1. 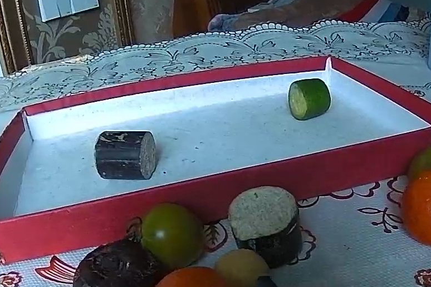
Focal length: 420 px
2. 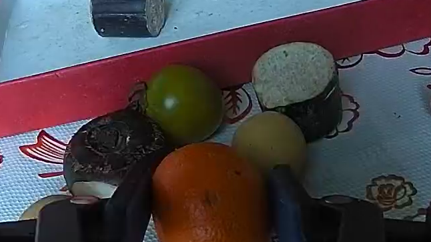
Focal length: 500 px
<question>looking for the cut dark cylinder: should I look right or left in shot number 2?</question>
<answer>right</answer>
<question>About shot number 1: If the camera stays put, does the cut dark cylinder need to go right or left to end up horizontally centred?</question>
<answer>right</answer>
